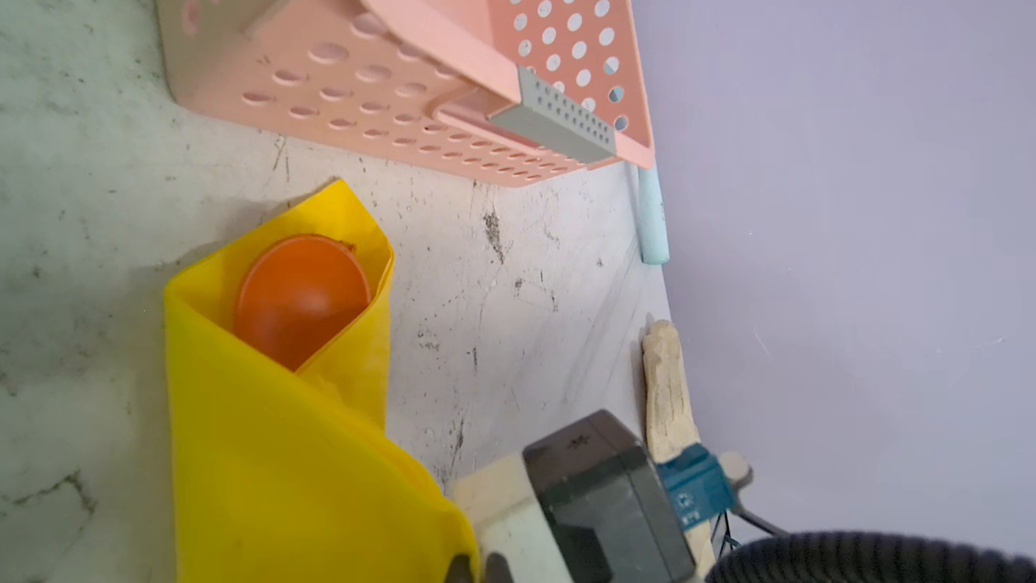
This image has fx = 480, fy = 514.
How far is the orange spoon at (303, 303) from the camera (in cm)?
13.8
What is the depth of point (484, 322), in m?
0.25
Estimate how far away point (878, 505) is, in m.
0.53
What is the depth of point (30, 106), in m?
0.11
